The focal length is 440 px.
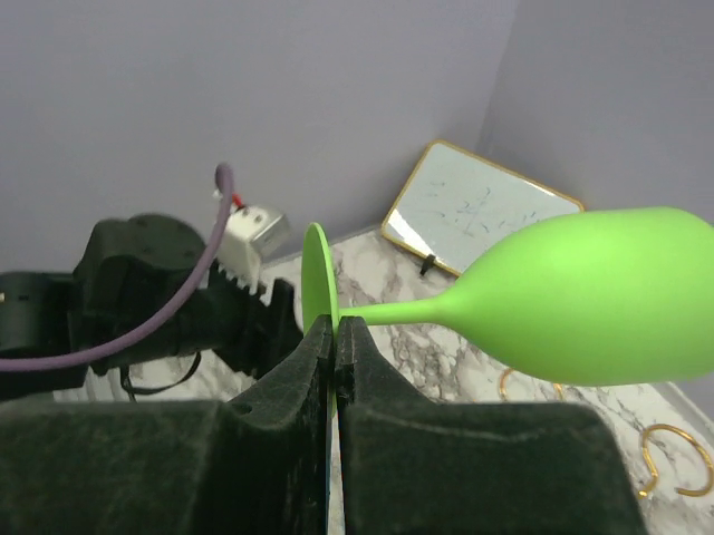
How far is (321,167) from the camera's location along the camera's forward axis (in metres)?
0.726

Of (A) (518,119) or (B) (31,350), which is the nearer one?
(B) (31,350)

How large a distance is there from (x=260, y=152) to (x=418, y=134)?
0.998 feet

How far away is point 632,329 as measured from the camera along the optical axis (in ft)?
0.522

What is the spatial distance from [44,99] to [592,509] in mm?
576

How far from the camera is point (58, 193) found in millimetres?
527

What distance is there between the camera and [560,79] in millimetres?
691

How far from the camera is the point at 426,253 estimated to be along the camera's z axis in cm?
78.4

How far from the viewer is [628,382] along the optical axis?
0.175 m

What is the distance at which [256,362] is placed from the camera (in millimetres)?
396

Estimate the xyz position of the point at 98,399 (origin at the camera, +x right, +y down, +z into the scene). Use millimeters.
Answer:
(-362, 181, 603)

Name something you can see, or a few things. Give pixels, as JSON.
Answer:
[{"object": "green wine glass", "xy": [591, 295]}]

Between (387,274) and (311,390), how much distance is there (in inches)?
27.71

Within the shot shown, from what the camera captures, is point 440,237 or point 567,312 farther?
point 440,237

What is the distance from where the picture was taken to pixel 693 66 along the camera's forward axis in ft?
1.746

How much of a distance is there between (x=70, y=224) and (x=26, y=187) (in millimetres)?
71

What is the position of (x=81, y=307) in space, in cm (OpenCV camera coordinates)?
(-18.1, 2.4, 28.4)

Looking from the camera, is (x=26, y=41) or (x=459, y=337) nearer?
(x=26, y=41)
